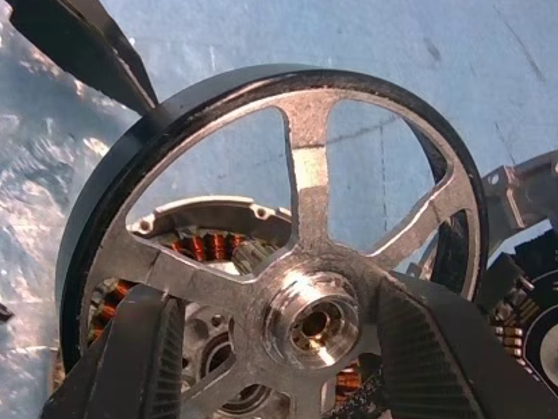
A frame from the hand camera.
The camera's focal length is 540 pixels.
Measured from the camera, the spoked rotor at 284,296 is 9 cm away.
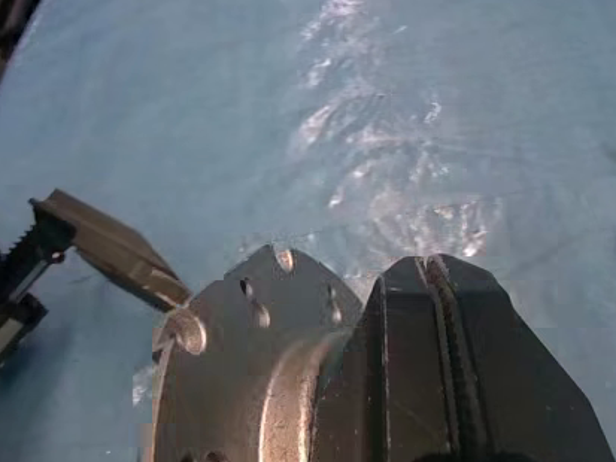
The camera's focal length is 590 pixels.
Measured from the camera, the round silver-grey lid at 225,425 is 10 cm away.
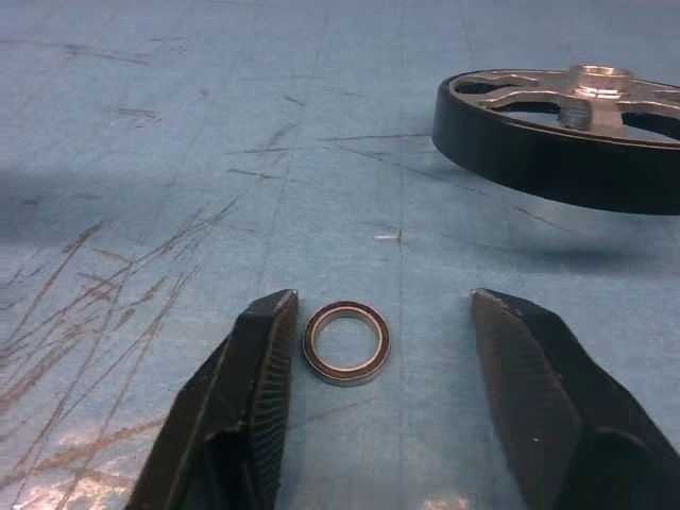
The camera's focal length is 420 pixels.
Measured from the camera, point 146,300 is 11 cm away.
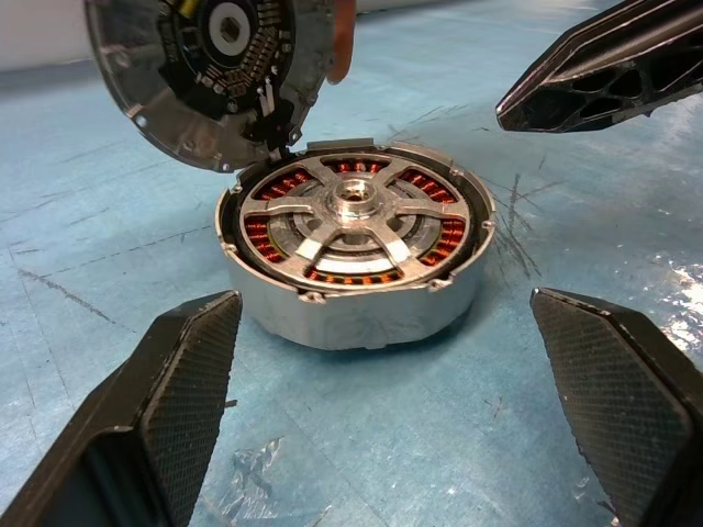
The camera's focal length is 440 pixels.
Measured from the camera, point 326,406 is 13 cm away.
